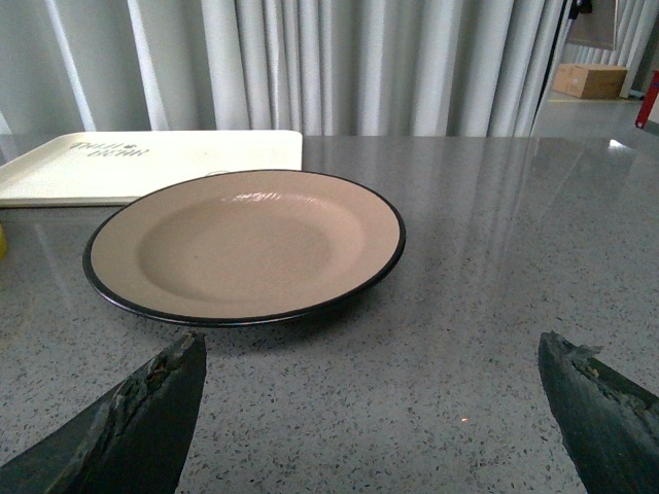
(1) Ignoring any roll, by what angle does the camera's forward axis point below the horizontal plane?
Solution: 29°
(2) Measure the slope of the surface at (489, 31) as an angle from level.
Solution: 86°
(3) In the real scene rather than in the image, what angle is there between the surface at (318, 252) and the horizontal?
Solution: 12°
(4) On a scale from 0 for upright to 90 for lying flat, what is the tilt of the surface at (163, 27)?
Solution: 1°
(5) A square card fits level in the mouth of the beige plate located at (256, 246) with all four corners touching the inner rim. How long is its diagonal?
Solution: 20.4 cm
